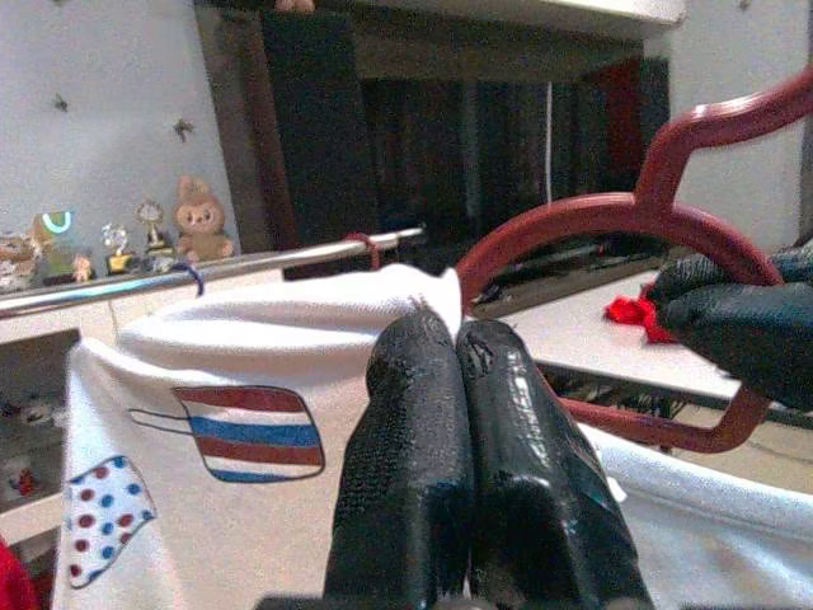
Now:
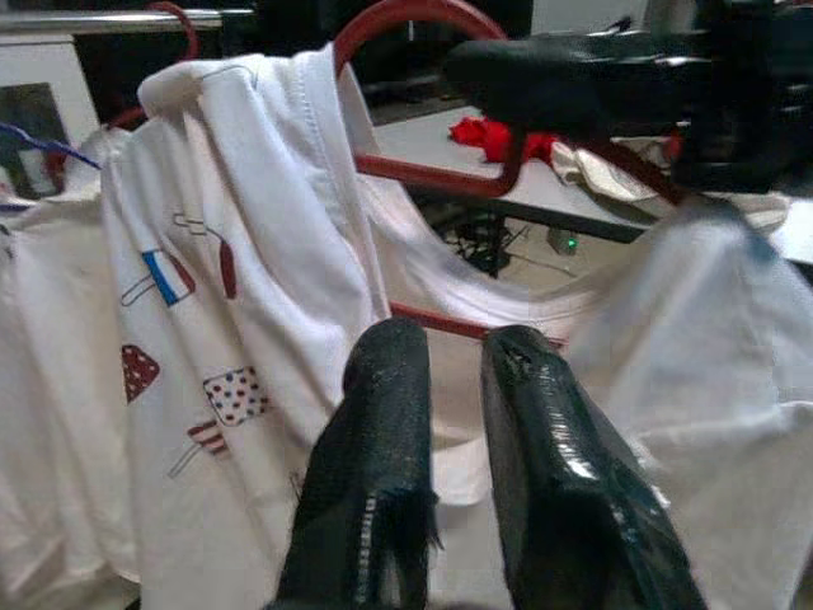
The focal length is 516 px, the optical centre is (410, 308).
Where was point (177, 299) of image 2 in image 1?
hidden
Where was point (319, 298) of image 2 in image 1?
hidden
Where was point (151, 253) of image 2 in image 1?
hidden
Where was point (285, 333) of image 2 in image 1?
hidden
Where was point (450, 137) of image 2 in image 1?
[605, 317]
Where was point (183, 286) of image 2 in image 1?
hidden
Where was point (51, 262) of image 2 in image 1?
hidden
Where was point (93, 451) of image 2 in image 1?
out of view
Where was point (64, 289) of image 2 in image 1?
hidden
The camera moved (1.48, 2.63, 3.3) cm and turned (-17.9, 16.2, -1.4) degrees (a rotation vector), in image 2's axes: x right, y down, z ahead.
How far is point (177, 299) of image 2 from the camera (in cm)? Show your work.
Same point in image 1: hidden, so can't triangulate
Depth by eye ≈ 26.8 cm
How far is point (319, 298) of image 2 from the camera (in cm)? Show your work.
Same point in image 1: hidden, so can't triangulate
Depth by eye ≈ 22.7 cm
